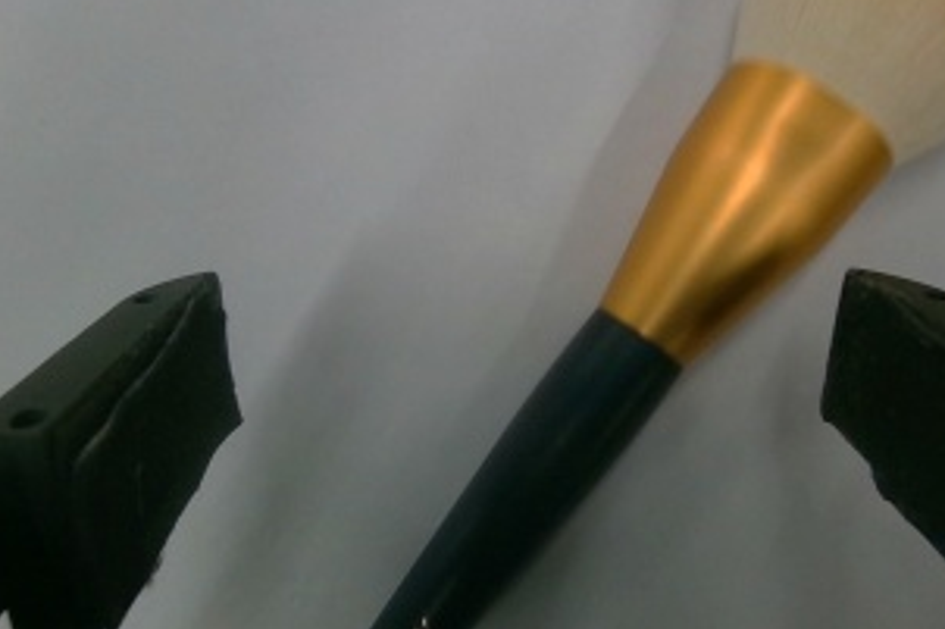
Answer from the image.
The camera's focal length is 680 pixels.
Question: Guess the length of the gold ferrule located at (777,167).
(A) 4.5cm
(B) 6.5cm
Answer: (A) 4.5cm

